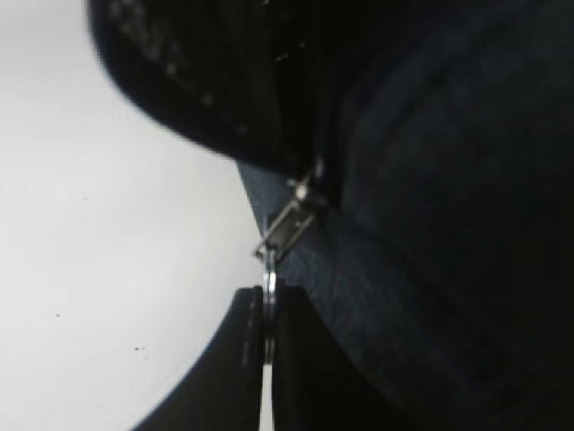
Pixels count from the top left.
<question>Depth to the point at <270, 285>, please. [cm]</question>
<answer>11.6</answer>
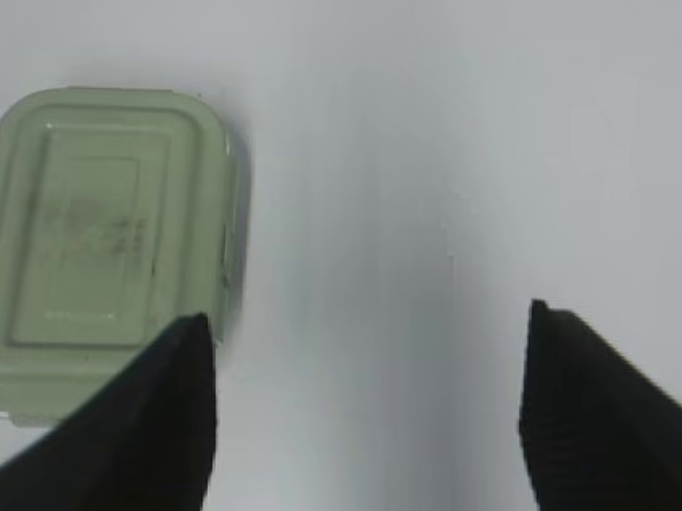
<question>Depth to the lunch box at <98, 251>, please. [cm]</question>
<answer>32.3</answer>
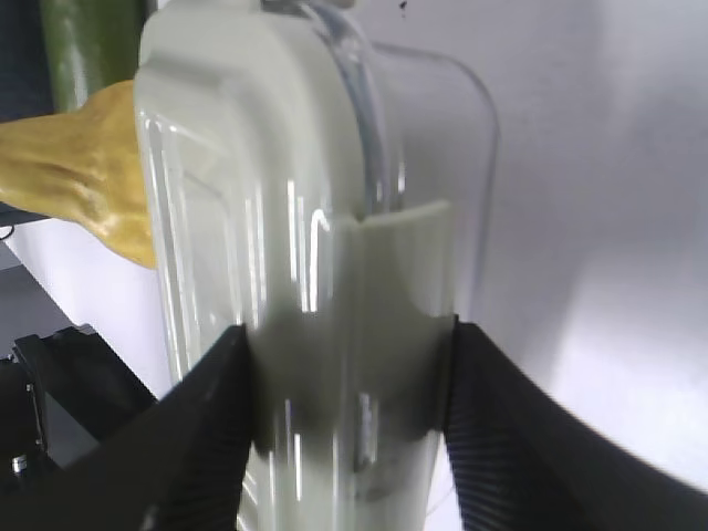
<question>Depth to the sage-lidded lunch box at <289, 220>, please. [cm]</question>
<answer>9.7</answer>
